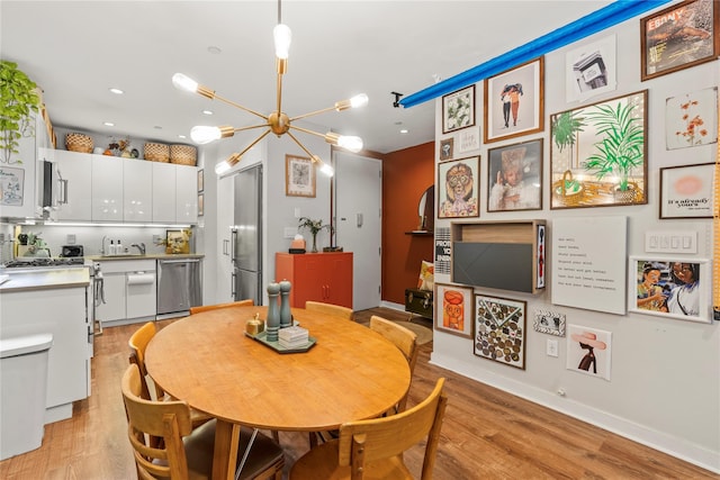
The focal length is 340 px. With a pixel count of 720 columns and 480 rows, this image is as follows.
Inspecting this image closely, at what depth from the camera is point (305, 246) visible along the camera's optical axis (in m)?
4.42

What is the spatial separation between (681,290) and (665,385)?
58 cm

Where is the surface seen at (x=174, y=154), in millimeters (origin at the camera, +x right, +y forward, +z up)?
(-2907, 5359, 1343)

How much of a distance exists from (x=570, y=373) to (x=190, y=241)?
5.48m

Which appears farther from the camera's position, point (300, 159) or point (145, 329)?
point (300, 159)

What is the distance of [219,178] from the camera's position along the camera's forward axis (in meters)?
5.40

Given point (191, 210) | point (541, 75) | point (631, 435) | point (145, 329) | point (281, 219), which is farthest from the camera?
point (191, 210)

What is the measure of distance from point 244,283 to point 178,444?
372 centimetres

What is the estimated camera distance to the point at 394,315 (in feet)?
17.3

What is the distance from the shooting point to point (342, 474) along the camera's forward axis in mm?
1240

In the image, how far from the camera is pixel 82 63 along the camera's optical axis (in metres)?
2.89

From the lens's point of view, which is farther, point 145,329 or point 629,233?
point 629,233

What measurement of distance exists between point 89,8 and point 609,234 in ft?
12.0

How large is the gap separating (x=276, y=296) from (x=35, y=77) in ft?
11.2

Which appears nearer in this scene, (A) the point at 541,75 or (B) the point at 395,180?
(A) the point at 541,75

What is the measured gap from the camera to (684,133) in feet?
6.39

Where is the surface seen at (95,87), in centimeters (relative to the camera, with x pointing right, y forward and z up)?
(-259, 334, 150)

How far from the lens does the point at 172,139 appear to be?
17.4 feet

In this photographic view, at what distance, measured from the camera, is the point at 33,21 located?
235 centimetres

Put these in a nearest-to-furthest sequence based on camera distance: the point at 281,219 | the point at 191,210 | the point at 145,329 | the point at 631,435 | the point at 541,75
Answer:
1. the point at 145,329
2. the point at 631,435
3. the point at 541,75
4. the point at 281,219
5. the point at 191,210

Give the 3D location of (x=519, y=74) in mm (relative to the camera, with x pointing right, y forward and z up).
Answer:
(1253, 2686, 1302)

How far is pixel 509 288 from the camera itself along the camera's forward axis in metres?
2.66

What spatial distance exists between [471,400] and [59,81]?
4654 mm
